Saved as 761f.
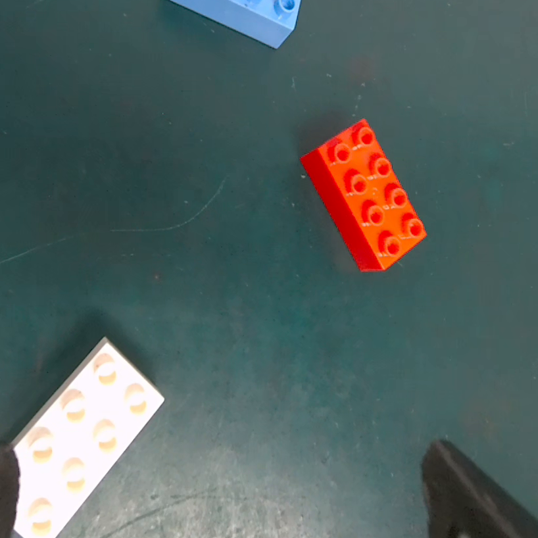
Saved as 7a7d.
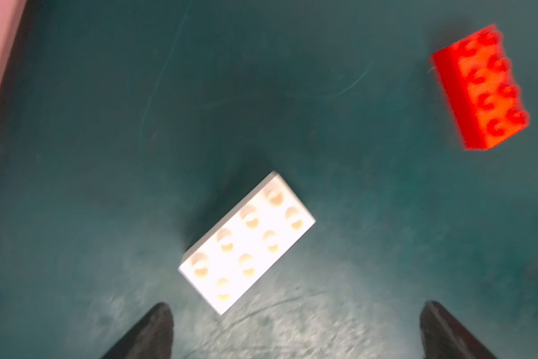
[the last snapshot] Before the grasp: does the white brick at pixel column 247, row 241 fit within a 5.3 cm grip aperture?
Yes
